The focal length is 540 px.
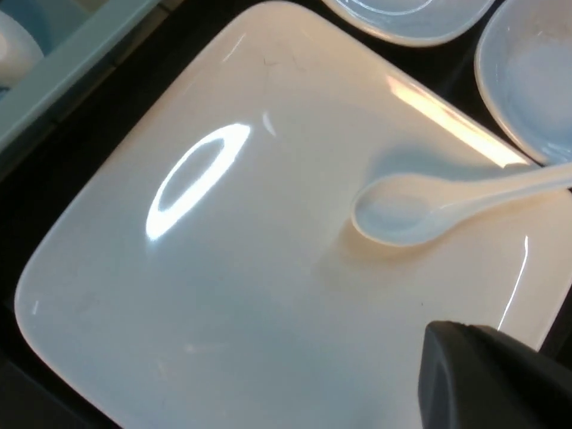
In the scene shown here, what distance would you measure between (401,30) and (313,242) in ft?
0.435

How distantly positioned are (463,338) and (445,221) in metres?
0.195

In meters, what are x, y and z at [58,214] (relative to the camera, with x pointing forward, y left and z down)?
(0.271, 0.116, 0.000)

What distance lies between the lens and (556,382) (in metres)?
0.092

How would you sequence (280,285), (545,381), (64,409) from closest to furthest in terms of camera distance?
1. (545,381)
2. (64,409)
3. (280,285)

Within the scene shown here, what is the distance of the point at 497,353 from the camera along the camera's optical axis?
10.0cm

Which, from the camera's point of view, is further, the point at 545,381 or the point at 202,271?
the point at 202,271

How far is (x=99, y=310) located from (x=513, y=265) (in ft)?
0.715

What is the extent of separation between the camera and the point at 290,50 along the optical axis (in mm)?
304

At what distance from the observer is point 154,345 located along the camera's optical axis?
26.2 centimetres

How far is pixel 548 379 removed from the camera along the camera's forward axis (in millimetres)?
92

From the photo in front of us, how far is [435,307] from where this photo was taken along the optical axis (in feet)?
0.946

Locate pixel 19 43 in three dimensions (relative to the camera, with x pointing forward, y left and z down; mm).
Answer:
(277, 139, -89)

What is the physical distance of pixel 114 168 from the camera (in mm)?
273

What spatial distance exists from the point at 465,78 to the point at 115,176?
0.212 m

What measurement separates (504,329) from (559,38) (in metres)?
0.187

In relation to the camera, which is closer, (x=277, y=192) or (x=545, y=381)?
(x=545, y=381)

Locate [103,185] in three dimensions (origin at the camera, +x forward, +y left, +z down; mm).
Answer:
(270, 93, -15)

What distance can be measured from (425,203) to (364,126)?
55mm

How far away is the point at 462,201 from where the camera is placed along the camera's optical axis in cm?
29.6

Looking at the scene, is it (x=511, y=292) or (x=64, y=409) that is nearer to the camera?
(x=64, y=409)

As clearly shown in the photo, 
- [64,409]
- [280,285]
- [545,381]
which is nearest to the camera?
[545,381]

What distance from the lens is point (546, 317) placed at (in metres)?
0.286
